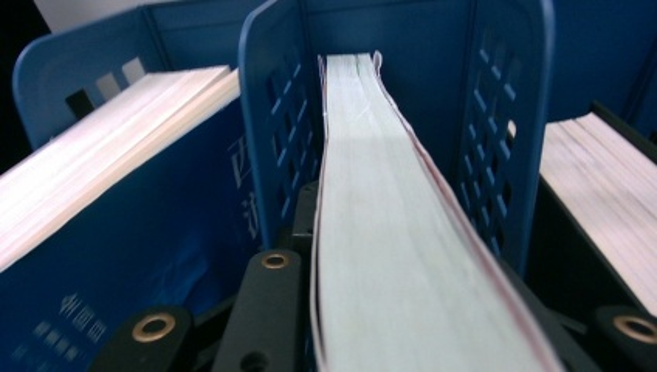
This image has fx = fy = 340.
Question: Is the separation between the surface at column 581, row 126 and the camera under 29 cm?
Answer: yes

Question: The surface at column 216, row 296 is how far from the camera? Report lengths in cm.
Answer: 14.5

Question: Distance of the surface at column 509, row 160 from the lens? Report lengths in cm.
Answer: 11.2

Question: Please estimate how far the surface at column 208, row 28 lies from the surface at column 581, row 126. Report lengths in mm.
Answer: 184

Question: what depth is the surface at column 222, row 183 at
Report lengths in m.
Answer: 0.139

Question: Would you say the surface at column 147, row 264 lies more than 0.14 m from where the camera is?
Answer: no

